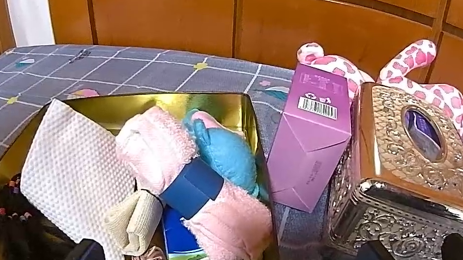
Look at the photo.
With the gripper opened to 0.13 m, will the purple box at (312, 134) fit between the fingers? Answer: yep
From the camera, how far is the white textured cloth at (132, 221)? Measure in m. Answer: 0.201
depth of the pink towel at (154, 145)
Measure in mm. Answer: 191
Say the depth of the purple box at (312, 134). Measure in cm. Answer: 23.7
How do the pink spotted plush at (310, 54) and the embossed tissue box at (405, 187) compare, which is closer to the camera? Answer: embossed tissue box
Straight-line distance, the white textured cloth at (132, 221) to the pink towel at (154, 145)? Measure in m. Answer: 0.057
